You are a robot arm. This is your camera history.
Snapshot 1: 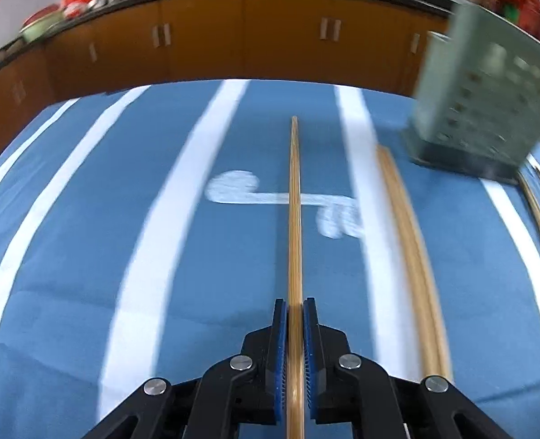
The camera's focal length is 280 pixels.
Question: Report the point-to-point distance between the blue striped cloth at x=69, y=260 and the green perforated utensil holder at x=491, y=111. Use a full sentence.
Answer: The vector from the blue striped cloth at x=69, y=260 to the green perforated utensil holder at x=491, y=111 has a length of 0.324 m.

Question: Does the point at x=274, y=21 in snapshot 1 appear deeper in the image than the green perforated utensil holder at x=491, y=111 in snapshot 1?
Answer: Yep.

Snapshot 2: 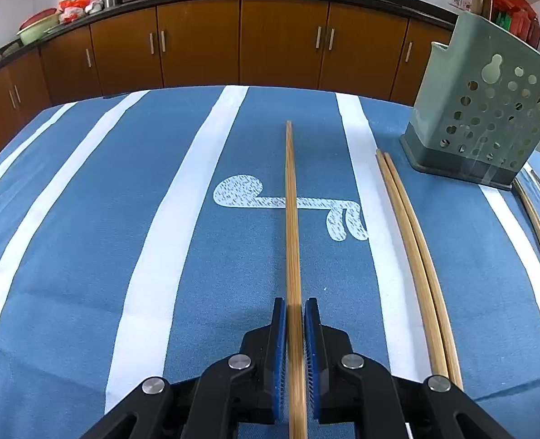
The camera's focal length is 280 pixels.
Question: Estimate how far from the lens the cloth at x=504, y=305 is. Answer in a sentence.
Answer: The distance from the camera to the cloth at x=504, y=305 comes out to 0.127 m.

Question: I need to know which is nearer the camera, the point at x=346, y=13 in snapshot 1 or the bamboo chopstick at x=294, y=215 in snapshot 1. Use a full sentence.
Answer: Comparing the point at x=346, y=13 in snapshot 1 and the bamboo chopstick at x=294, y=215 in snapshot 1, the smaller distance from the camera belongs to the bamboo chopstick at x=294, y=215 in snapshot 1.

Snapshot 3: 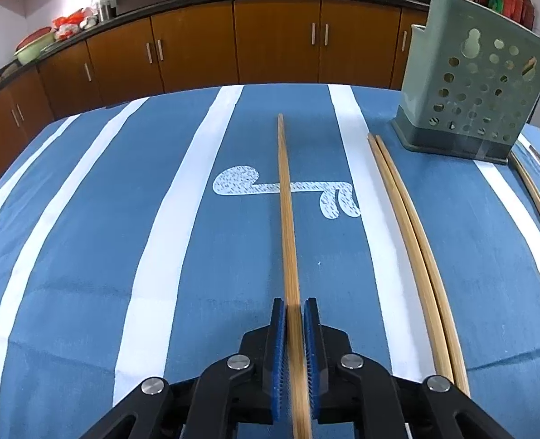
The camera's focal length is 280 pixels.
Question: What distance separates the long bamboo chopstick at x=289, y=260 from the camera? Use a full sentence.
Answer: The range from the camera to the long bamboo chopstick at x=289, y=260 is 0.146 m.

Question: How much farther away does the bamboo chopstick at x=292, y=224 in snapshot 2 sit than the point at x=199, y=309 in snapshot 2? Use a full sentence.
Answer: The distance from the camera to the bamboo chopstick at x=292, y=224 in snapshot 2 exceeds that to the point at x=199, y=309 in snapshot 2 by 0.033 m.

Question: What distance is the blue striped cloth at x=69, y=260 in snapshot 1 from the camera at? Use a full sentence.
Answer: The blue striped cloth at x=69, y=260 in snapshot 1 has a depth from the camera of 0.148 m.

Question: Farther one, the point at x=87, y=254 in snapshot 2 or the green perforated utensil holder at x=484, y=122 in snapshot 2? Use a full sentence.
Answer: Of the point at x=87, y=254 in snapshot 2 and the green perforated utensil holder at x=484, y=122 in snapshot 2, the one farther from the camera is the green perforated utensil holder at x=484, y=122 in snapshot 2.

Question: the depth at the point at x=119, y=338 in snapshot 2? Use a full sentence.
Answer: The estimated depth of the point at x=119, y=338 in snapshot 2 from the camera is 0.115 m.

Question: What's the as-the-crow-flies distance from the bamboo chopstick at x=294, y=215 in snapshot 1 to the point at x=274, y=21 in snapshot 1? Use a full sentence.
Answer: A straight line from the bamboo chopstick at x=294, y=215 in snapshot 1 to the point at x=274, y=21 in snapshot 1 would be 1.223 m long.

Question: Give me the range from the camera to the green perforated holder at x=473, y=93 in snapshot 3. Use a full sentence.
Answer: The z-distance from the camera to the green perforated holder at x=473, y=93 in snapshot 3 is 0.169 m.

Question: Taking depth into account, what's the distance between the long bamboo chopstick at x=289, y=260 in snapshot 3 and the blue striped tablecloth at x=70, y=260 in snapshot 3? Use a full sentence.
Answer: The estimated distance from the blue striped tablecloth at x=70, y=260 in snapshot 3 to the long bamboo chopstick at x=289, y=260 in snapshot 3 is 0.151 m.

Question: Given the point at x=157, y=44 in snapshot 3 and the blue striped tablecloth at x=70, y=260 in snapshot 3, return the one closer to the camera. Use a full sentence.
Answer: Comparing how far the point at x=157, y=44 in snapshot 3 and the blue striped tablecloth at x=70, y=260 in snapshot 3 are from the camera, the nearer is the blue striped tablecloth at x=70, y=260 in snapshot 3.

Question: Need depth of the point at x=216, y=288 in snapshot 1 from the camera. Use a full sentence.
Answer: From the lens, the point at x=216, y=288 in snapshot 1 is about 0.139 m away.

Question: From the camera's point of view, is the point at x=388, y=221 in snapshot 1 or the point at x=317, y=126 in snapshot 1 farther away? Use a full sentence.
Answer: Depth comparison of the point at x=317, y=126 in snapshot 1 and the point at x=388, y=221 in snapshot 1: the farther is the point at x=317, y=126 in snapshot 1.

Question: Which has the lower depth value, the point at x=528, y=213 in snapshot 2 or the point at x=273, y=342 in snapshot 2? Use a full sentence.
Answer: For the point at x=528, y=213 in snapshot 2 versus the point at x=273, y=342 in snapshot 2, closer to the camera is the point at x=273, y=342 in snapshot 2.

